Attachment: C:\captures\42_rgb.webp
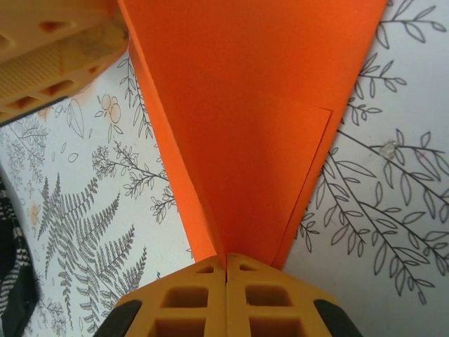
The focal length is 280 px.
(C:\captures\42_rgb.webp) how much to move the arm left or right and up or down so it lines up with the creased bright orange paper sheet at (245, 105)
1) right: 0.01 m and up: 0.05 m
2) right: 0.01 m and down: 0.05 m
1
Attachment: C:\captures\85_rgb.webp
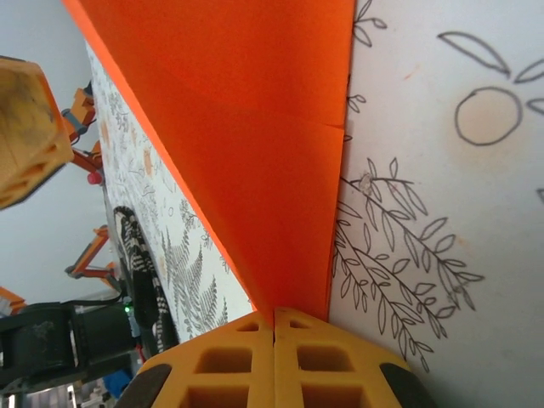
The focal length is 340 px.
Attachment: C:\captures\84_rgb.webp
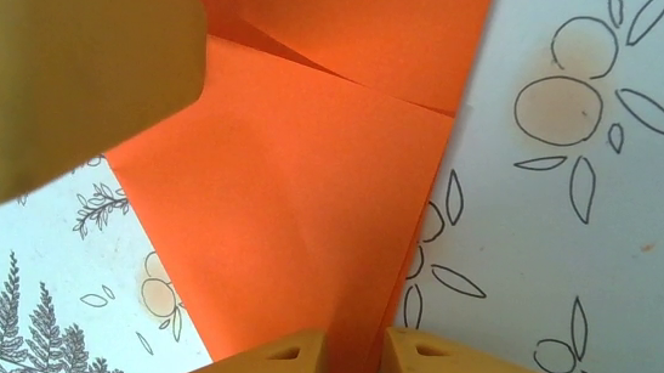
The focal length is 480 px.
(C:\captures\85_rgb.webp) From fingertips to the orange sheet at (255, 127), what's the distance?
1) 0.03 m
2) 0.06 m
2
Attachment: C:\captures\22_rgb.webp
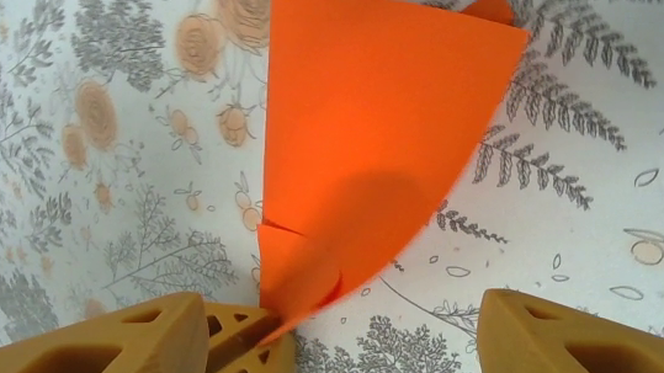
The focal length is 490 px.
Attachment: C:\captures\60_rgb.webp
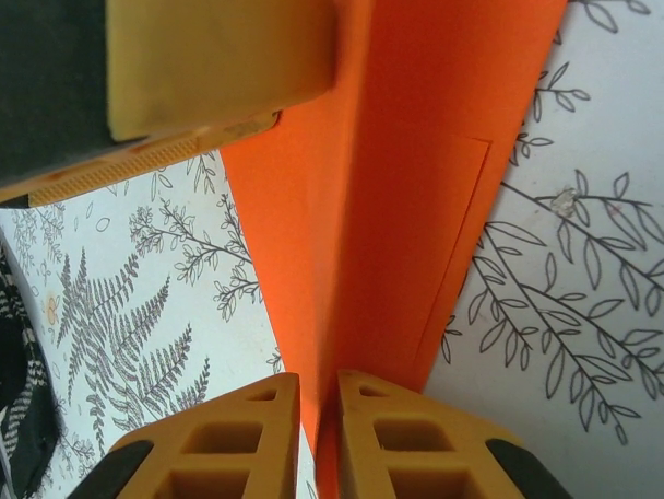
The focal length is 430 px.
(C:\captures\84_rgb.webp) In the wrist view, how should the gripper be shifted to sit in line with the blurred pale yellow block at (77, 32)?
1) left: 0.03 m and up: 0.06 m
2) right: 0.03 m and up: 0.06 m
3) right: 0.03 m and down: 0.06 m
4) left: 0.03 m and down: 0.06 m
1
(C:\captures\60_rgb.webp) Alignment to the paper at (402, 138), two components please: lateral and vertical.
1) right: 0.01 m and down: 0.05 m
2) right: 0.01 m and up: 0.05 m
2
